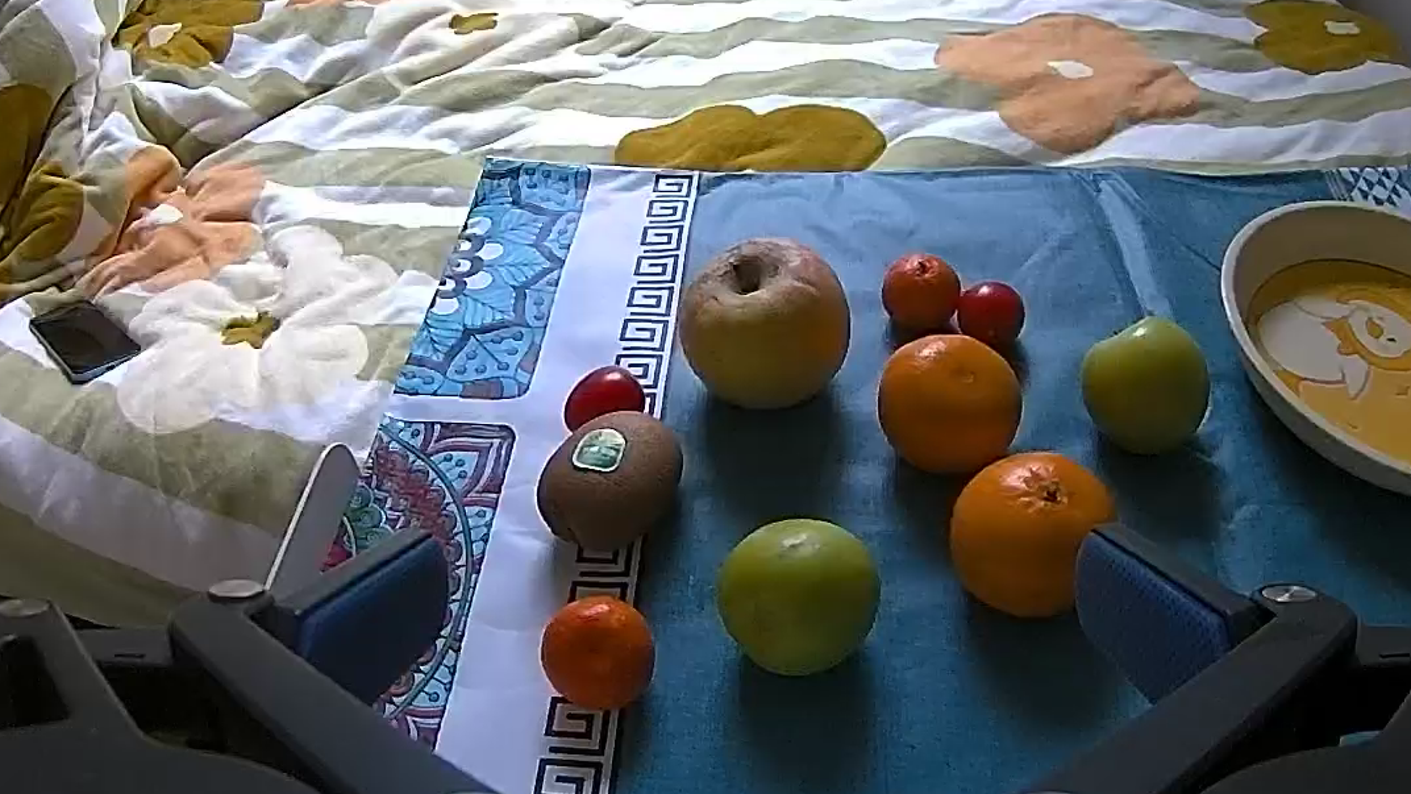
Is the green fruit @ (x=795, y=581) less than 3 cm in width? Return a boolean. false
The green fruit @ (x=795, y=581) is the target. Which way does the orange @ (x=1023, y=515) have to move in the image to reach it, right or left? left
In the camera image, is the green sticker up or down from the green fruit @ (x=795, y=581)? up
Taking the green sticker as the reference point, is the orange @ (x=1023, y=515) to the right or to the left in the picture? right
